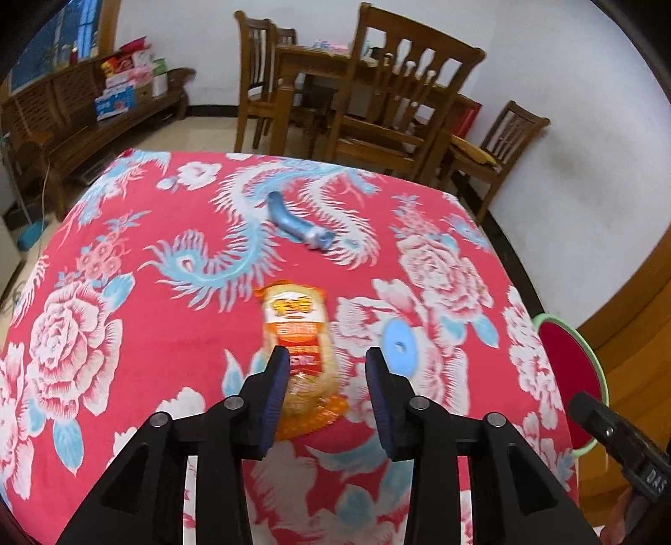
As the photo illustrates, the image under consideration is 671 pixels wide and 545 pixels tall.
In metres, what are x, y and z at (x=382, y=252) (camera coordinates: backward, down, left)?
(-0.251, -0.034, -0.052)

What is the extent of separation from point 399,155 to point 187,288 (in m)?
0.927

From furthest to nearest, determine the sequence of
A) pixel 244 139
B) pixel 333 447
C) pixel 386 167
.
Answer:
pixel 244 139, pixel 386 167, pixel 333 447

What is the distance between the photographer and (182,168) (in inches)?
10.66

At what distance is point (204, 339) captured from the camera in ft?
0.504

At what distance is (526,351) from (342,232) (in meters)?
0.238

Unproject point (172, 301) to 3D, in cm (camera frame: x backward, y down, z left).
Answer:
(-16.3, 1.0, 11.5)

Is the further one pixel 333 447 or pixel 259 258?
pixel 259 258

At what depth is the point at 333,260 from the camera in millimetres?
226

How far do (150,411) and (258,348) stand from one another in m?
0.084

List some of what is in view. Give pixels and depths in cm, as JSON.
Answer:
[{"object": "worktop", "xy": [125, 251], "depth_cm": 17.6}]

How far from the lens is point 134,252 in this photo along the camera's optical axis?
179 millimetres

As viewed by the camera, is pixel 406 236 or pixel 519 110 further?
pixel 519 110

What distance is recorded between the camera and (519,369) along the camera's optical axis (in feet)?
0.646

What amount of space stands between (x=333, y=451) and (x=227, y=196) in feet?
0.836

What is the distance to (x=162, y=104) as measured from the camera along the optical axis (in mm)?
1403

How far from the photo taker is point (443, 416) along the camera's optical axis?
69mm

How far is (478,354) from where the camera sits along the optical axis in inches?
7.79
